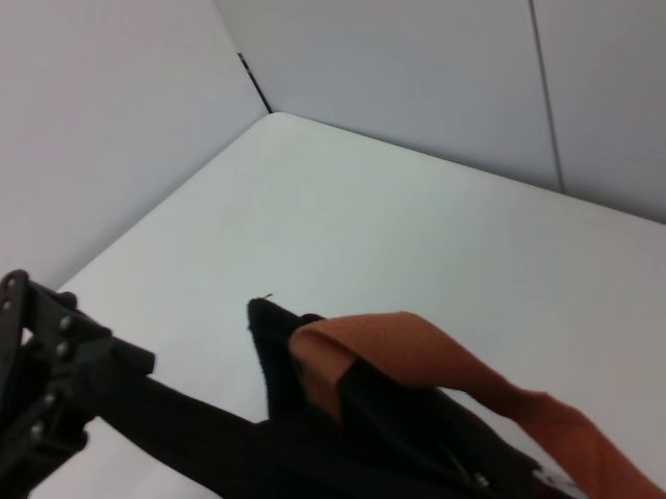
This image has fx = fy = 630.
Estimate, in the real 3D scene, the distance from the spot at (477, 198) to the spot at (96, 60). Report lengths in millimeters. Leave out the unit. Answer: 420
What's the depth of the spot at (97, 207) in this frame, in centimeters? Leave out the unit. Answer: 71.7
